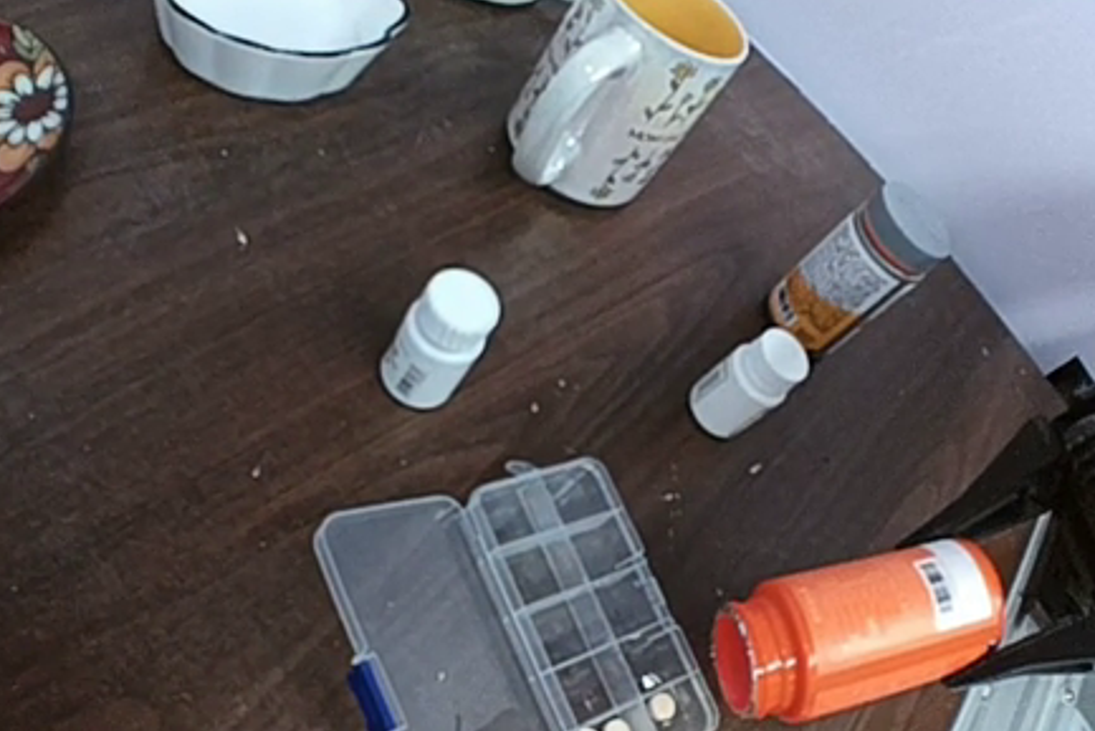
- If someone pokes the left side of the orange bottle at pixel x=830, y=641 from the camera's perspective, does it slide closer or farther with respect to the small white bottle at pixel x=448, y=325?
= farther
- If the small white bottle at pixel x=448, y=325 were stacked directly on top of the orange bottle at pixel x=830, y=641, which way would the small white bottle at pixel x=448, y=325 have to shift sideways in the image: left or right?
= right
